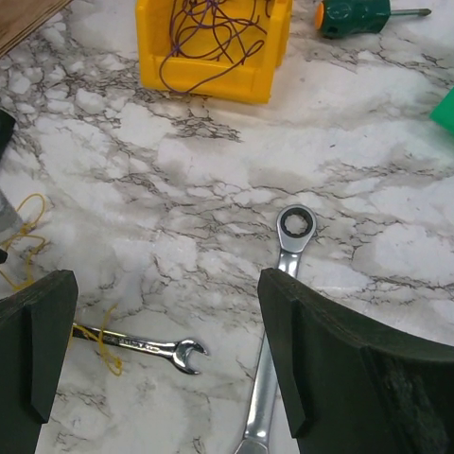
Input: Is the gripper currently to the right of the small silver wrench at pixel [264, 410], so that it must move left?
Output: no
Input: Estimate the camera's range to the small silver wrench at pixel [264, 410]. Answer in cm.
Output: It's roughly 28.4 cm from the lens.
